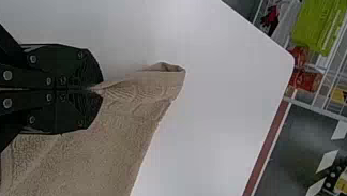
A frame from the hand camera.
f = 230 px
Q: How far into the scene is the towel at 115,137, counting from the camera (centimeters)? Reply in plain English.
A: The towel at 115,137 has a depth from the camera of 24.0cm.
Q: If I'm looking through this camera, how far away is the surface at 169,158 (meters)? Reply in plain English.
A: The camera is separated from the surface at 169,158 by 0.337m.
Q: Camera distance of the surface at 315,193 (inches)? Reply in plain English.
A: The z-distance from the camera to the surface at 315,193 is 261.7in.
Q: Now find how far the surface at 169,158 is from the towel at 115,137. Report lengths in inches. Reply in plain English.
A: Going straight from the towel at 115,137 to the surface at 169,158 covers 4.7in.
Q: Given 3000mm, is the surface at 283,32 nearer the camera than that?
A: yes
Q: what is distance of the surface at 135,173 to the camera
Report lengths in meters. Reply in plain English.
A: From where the picture was taken, the surface at 135,173 is about 0.272m away.
